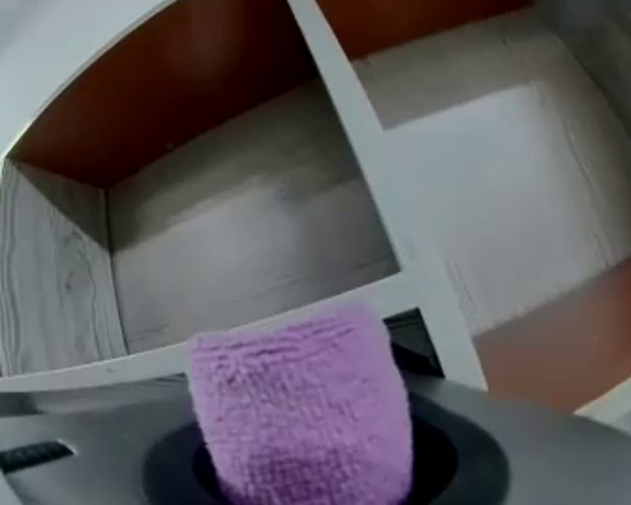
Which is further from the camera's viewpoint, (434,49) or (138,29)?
(434,49)

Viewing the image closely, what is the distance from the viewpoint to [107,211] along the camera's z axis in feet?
1.013

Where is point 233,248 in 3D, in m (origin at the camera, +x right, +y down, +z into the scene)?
(-0.076, -0.003, 0.260)

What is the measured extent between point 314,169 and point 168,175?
17.2 cm

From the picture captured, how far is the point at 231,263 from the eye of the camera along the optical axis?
0.259 m

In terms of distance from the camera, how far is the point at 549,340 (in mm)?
175

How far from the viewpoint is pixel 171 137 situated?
10.71 inches

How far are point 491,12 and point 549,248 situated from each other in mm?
240

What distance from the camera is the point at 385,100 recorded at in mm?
224

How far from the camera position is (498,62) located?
19.4 cm

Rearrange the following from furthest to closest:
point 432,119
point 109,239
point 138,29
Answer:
point 109,239
point 432,119
point 138,29

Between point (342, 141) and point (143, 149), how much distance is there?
0.215 m

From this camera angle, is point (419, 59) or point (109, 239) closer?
point (419, 59)

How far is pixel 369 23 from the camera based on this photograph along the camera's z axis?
0.645ft

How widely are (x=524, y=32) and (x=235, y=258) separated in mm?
363

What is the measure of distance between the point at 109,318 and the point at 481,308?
1.177 feet

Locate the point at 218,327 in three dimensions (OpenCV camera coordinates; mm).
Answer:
(-90, 71, 259)

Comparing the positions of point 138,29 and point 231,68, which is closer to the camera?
point 138,29

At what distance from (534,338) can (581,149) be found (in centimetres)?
16.3

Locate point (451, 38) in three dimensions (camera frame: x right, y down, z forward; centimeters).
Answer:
(13.1, -20.6, 20.9)

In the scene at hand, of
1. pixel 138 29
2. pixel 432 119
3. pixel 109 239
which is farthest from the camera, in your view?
pixel 109 239

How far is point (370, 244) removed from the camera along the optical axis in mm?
223

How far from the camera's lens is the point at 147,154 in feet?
0.927
